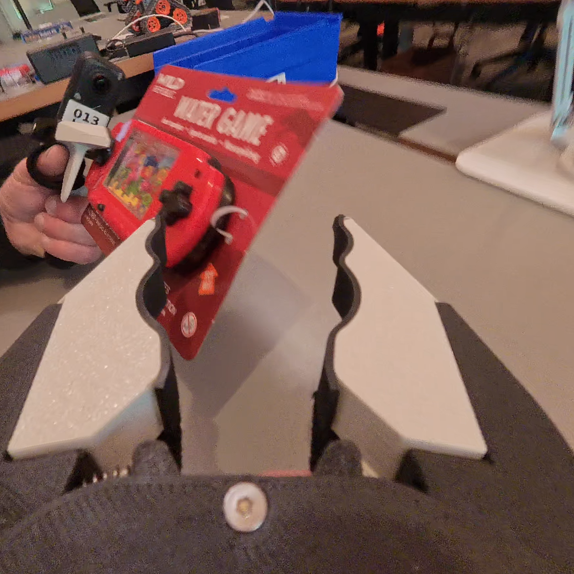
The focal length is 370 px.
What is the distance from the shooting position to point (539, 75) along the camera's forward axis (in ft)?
7.434

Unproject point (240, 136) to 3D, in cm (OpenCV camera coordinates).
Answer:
(-2.7, -8.3, 19.2)

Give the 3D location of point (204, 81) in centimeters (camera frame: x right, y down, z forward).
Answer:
(-5.7, -14.0, 23.1)

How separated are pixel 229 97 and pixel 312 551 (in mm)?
221

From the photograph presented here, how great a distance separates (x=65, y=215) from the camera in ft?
0.948

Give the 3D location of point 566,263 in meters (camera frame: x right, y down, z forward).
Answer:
(0.204, -0.020, 0.295)

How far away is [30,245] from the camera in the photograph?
1.062 feet

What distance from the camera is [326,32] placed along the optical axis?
0.585m

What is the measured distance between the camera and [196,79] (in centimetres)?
23.7

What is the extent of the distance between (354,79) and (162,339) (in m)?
0.710

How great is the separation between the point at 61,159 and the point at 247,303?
186 millimetres

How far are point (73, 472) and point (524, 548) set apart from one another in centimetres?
6.5

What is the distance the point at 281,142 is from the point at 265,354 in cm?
15.6

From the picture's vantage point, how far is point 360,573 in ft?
0.158

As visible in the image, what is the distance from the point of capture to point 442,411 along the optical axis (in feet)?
0.236

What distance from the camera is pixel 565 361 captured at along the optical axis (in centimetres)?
24.4

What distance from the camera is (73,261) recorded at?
0.310 meters
